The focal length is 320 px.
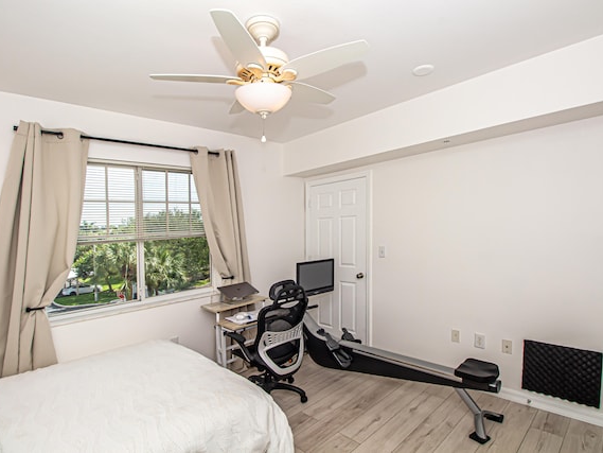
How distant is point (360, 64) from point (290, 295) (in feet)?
5.75

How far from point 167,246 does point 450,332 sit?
9.56 feet

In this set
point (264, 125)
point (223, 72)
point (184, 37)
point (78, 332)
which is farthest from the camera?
point (264, 125)

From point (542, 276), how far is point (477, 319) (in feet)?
2.08

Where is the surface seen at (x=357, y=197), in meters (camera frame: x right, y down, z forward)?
(0.66, -0.34, 3.78)

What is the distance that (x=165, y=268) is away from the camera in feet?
10.8

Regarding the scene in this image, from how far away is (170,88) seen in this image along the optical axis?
2450 mm

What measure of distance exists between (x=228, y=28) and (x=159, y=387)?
6.25 ft

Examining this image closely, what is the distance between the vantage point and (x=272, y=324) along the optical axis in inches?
98.0

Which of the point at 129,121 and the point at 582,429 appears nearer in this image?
the point at 582,429

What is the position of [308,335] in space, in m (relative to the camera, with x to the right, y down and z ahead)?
(0.07, 1.09, 3.19)

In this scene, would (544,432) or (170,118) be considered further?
(170,118)

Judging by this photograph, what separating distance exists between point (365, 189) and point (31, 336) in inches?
131

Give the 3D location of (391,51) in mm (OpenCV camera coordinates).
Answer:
(563, -1096, 2021)

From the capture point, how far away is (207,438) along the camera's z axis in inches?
60.4

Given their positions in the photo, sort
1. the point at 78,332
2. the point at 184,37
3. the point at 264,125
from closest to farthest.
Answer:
1. the point at 184,37
2. the point at 78,332
3. the point at 264,125

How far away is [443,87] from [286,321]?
7.37 feet

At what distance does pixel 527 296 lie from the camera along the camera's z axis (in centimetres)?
263

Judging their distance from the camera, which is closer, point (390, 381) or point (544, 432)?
point (544, 432)

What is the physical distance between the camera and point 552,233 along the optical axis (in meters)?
2.50

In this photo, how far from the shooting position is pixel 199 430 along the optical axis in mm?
1537

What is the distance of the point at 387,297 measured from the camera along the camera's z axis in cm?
349

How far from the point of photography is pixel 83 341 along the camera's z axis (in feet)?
8.82
